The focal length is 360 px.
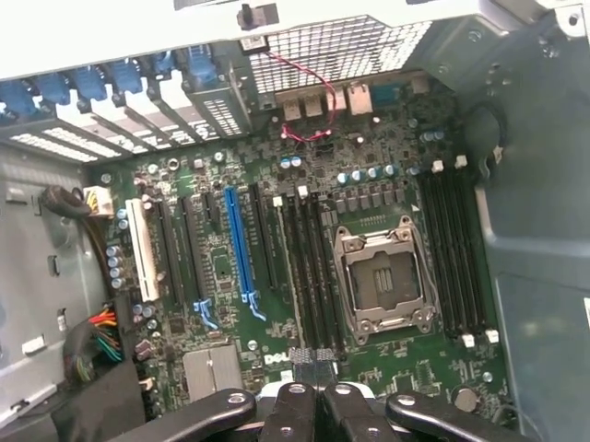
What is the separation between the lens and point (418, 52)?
253mm

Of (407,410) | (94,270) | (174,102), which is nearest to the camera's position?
(407,410)

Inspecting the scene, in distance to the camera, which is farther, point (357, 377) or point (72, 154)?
point (357, 377)

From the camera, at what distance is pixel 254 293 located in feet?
0.999

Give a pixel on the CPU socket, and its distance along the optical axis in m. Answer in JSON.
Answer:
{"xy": [378, 277], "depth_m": 0.312}

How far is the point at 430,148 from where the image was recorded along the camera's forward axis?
317 mm

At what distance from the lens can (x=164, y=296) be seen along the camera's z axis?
0.315m

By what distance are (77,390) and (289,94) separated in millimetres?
256

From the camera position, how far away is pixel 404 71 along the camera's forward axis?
28.5 cm

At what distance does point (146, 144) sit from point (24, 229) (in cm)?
10.5

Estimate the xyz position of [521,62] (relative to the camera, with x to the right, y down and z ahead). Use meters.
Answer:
(0.142, -0.102, 0.224)

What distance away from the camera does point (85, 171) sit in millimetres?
312

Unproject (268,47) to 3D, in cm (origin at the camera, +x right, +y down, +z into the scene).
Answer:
(-1.3, -9.2, 18.6)

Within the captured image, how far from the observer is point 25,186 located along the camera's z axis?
242mm

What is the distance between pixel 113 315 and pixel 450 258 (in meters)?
0.284

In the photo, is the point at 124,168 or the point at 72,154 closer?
the point at 72,154

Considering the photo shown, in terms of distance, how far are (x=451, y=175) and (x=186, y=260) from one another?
240 millimetres

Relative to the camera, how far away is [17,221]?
0.231m
